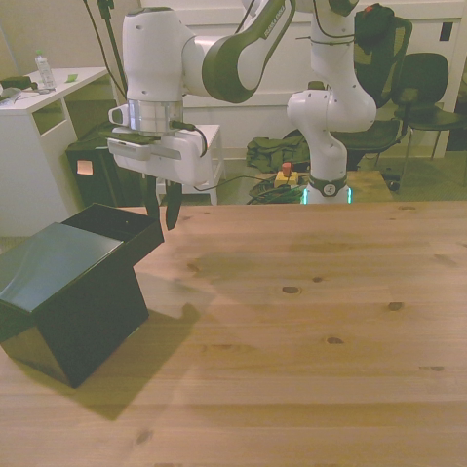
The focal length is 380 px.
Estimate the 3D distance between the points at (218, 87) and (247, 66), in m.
0.052
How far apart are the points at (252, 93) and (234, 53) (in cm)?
7.1
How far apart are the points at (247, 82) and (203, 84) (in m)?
0.072
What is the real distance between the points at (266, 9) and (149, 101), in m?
0.243
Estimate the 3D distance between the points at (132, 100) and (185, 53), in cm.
11.5
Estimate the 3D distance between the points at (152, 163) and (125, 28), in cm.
19.9
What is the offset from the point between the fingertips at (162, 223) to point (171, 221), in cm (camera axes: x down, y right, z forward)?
-0.3, 2.4, -2.7
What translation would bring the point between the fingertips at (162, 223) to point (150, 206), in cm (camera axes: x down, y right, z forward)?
-3.2, -1.9, -0.6
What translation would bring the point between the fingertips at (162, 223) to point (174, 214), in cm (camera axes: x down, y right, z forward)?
-1.5, 2.9, -2.9
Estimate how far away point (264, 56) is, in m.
0.614
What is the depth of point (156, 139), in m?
0.607
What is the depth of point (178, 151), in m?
0.598
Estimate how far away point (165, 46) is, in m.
0.552
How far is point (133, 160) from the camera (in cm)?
65.9
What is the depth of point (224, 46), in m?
0.557
